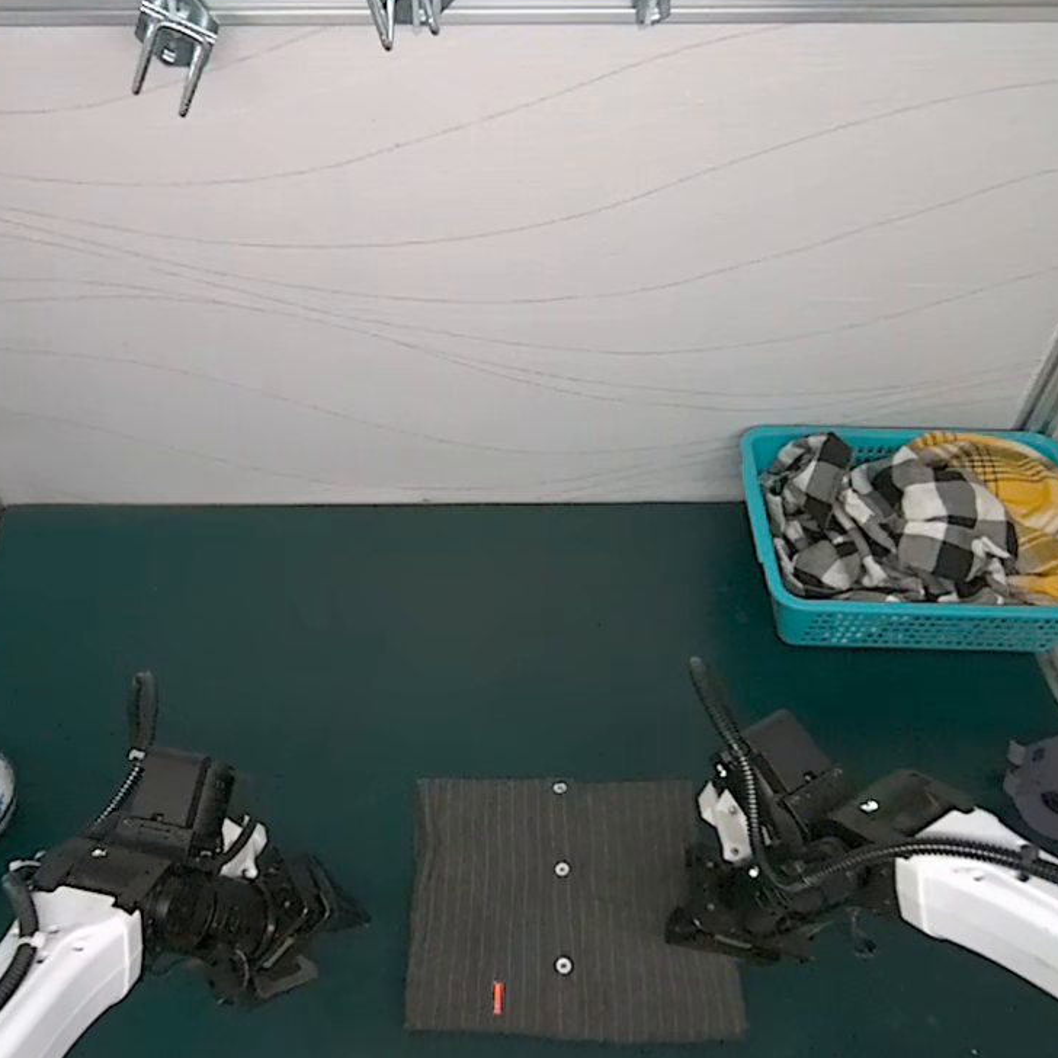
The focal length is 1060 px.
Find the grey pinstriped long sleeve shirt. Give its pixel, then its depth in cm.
(519, 930), 88.1 cm
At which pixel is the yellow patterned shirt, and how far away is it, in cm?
(1051, 528), 108.3 cm
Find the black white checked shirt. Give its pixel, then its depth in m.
(909, 523), 1.051 m
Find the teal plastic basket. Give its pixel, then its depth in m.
(802, 622), 1.072 m
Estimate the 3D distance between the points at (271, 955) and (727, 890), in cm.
32.5
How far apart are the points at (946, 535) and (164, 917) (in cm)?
80.9
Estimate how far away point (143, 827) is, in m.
0.684
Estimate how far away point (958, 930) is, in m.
0.570
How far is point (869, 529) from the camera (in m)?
1.062
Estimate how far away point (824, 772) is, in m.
0.689
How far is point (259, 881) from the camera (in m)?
0.774
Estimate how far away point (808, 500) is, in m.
1.079
